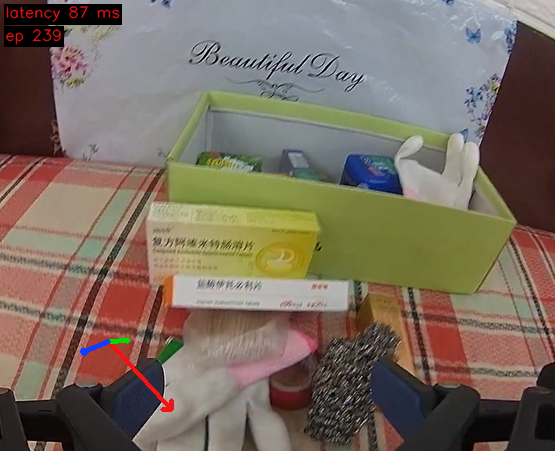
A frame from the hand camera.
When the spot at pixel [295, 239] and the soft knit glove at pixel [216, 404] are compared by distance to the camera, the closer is the soft knit glove at pixel [216, 404].
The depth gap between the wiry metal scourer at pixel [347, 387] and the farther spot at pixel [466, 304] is 0.131 m.
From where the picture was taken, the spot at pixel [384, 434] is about 0.238 m away.
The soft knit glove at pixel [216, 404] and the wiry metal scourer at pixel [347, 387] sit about 0.074 m from each other.
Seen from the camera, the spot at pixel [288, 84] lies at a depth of 0.406 m.
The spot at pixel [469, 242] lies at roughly 0.313 m from the camera.
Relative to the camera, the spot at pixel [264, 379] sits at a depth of 0.235 m.
